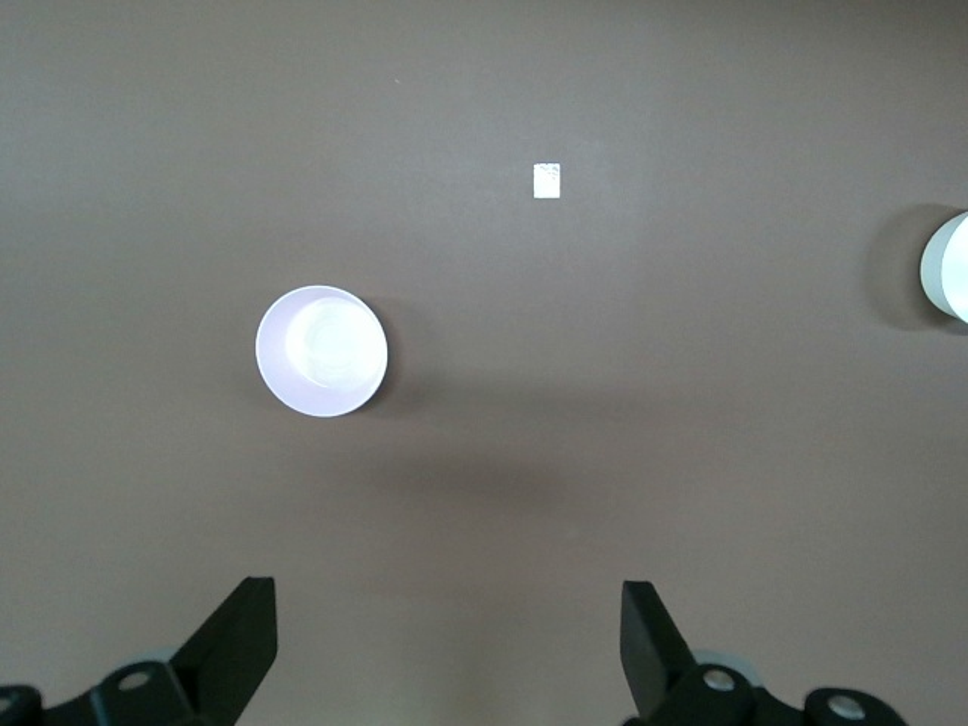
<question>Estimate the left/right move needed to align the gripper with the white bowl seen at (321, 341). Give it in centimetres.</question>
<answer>I'd say 15.3 centimetres left.</answer>
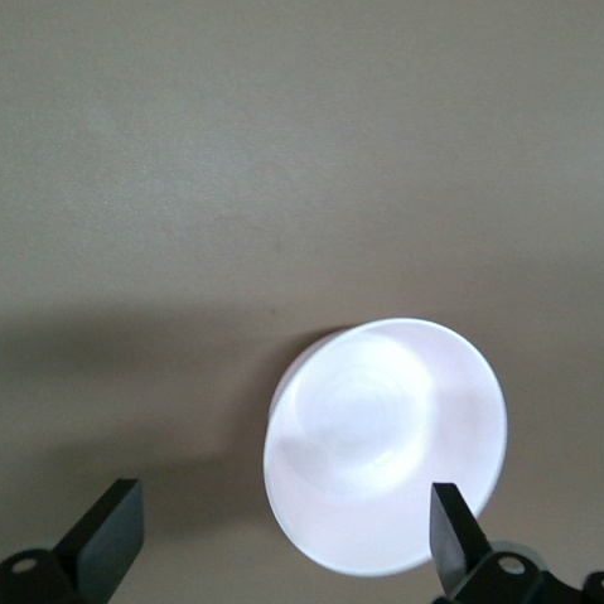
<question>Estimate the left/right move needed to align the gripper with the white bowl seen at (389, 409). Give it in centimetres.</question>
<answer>I'd say 4.8 centimetres right.</answer>
